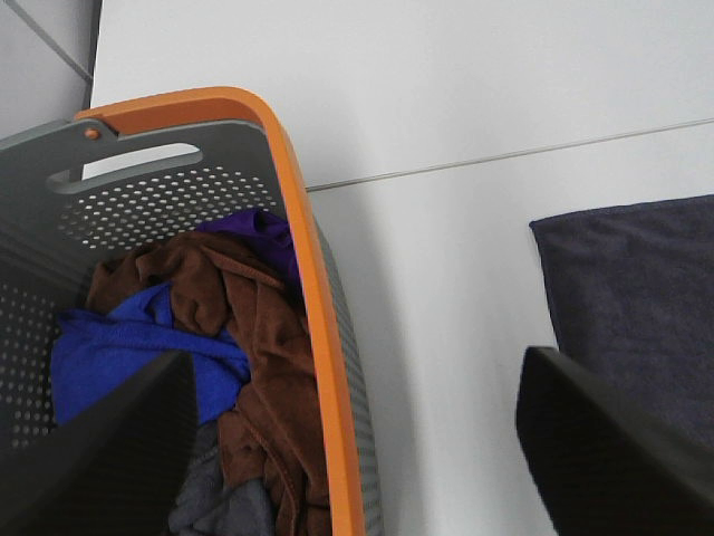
the orange-rimmed laundry basket at (x=300, y=223) observed depth ... 11.9 in
the orange-rimmed laundry basket at (x=300, y=223) lateral offset ... Left: 1.1 in
